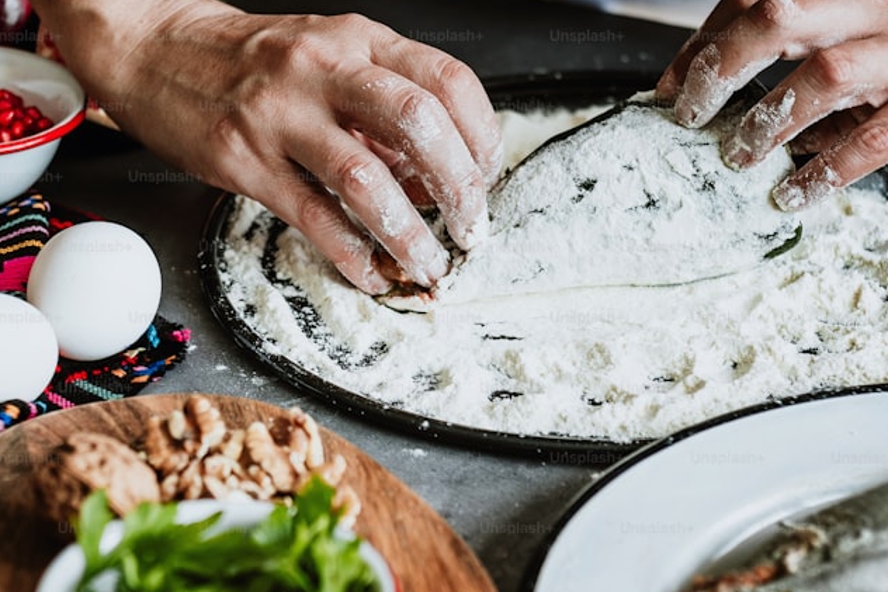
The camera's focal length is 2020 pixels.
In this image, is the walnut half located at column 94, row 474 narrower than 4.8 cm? yes
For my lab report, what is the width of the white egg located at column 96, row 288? 4.7 cm
